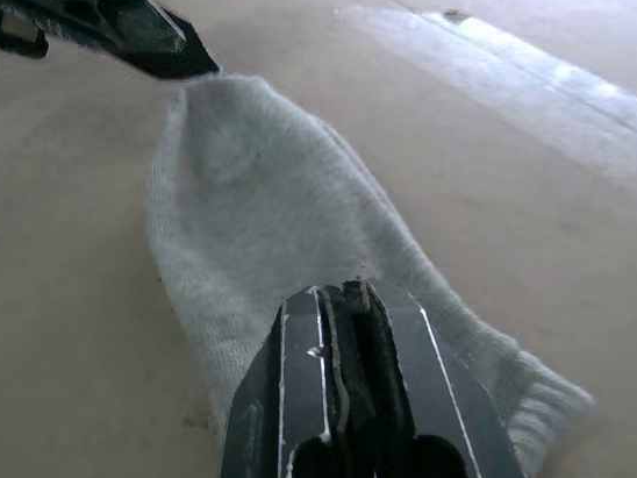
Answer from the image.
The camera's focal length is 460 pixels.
- Work out how far the spot at pixel (x=134, y=41) is from the camera's viewpoint. Give it in cm. Format: JSON
- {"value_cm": 14.5}
- quick check: the spot at pixel (x=380, y=199) or the spot at pixel (x=552, y=90) closer to cam? Format: JSON
- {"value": "spot at pixel (x=380, y=199)"}
- The spot at pixel (x=575, y=361) is less than 6 cm from camera, true? Format: JSON
- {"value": false}
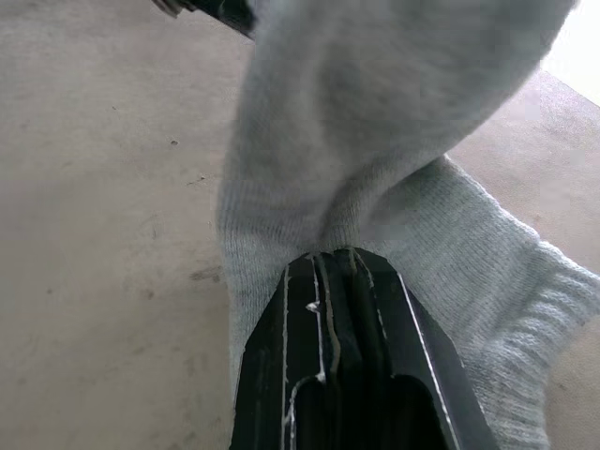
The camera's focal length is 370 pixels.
- Work out how far the spot at pixel (x=322, y=173) is from the camera's viewpoint. Give it in cm. Format: JSON
- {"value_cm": 9.1}
- The spot at pixel (x=166, y=401) is less than 3.7 cm from camera, true? Format: JSON
- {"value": false}
